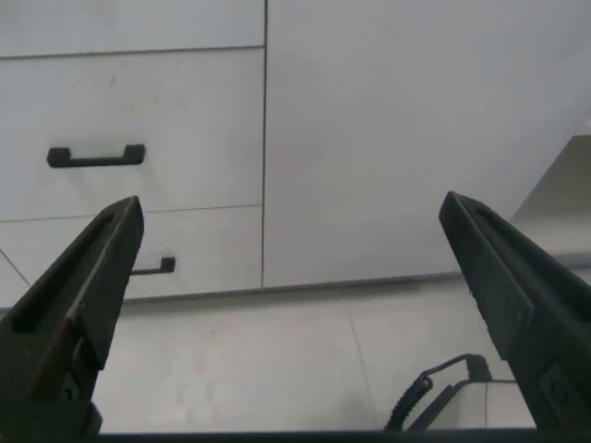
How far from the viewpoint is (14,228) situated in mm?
507

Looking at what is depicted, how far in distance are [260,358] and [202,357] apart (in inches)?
4.18

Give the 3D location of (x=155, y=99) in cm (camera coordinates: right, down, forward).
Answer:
(-14.2, -12.4, 40.1)

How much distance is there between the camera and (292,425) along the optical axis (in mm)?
675

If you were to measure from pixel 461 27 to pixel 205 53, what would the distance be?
0.804ft

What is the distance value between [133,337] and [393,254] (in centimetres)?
49.7

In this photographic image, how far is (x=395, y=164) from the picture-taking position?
527mm

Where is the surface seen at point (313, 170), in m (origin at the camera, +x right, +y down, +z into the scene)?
(0.022, -0.064, 0.512)

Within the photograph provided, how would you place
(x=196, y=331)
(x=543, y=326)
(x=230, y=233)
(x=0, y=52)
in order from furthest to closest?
(x=196, y=331) > (x=230, y=233) > (x=0, y=52) > (x=543, y=326)

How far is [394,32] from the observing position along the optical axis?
0.390 metres

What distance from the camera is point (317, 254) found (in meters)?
0.659

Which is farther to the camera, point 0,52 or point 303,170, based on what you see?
point 303,170

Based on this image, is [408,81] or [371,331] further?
[371,331]

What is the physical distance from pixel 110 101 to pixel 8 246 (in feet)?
0.980

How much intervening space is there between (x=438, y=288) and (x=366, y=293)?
157 mm

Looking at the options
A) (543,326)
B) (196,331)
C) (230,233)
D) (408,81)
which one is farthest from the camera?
(196,331)

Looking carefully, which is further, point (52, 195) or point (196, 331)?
point (196, 331)

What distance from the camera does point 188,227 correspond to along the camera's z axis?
1.831ft

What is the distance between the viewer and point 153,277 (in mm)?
637

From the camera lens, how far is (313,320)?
79.4cm

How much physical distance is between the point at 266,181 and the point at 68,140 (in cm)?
23.2

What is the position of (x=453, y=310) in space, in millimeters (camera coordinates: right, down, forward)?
(319, 181, 837)

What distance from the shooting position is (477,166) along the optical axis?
555 millimetres
